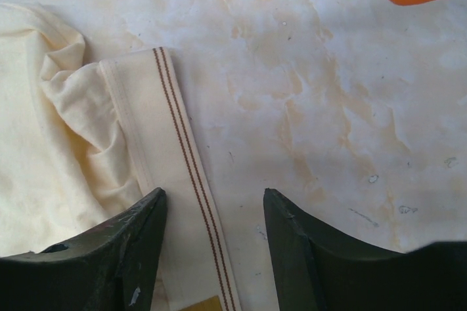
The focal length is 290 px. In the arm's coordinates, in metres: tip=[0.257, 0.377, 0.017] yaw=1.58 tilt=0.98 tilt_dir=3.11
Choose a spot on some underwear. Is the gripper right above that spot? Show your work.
Underwear: at (12, 140)
Going straight down, the gripper lands at: (216, 194)
Gap right in the image: about -0.108 m
Gap up in the image: about 0.027 m
Image right, in the arm's axes = (cos(yaw), sin(yaw)) = (cos(1.58), sin(1.58)) = (-0.009, 1.000)
Image up, in the arm's axes = (-sin(yaw), cos(yaw)) = (-1.000, -0.009)
Move = gap right * image right + gap up * image up = -0.108 * (-0.009, 1.000) + 0.027 * (-1.000, -0.009) = (-0.026, -0.108) m
Target = tip + move = (0.257, 0.377) + (-0.026, -0.108) = (0.231, 0.269) m
Length of the move = sqrt((-0.026)^2 + (-0.108)^2) = 0.111 m
Lined up (within 0.02 m)? 0.111 >= 0.02, so no
